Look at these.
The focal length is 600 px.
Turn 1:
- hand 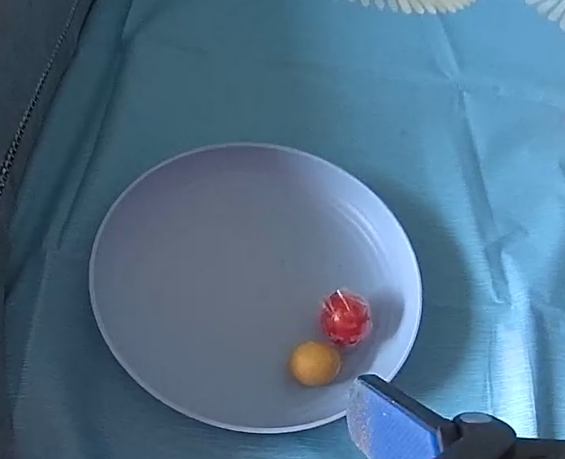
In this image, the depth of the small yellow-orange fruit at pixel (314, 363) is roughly 0.314 m.
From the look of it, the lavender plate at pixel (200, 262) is 0.355 m from the camera.
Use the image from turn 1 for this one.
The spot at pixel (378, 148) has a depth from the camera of 0.449 m.
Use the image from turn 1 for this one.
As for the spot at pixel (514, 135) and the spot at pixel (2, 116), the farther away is the spot at pixel (514, 135).
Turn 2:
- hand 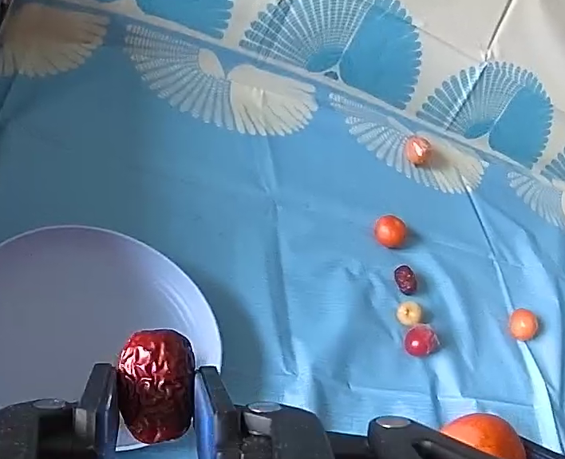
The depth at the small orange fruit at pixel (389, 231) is 0.648 m.
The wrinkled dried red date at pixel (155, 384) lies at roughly 0.134 m from the camera.
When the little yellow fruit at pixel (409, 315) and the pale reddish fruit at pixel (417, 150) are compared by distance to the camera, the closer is the little yellow fruit.
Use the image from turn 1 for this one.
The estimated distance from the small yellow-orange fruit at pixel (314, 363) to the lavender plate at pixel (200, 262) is 0.094 m.
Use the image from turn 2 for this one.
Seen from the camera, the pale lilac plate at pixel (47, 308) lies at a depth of 0.411 m.
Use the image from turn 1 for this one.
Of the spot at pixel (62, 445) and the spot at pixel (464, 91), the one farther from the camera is the spot at pixel (464, 91).
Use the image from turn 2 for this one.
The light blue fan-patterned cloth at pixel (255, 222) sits 0.597 m from the camera.
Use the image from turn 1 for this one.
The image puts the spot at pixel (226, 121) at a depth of 0.435 m.
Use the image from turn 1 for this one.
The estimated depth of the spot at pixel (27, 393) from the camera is 0.279 m.
